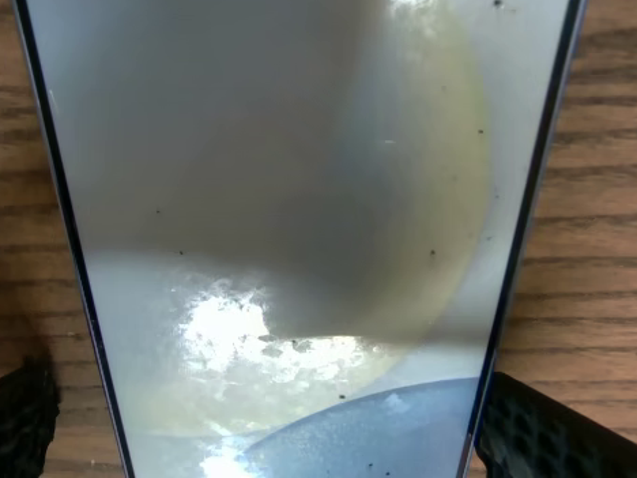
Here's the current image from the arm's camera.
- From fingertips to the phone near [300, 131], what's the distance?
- ~5.6 cm
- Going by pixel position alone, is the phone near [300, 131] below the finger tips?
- no
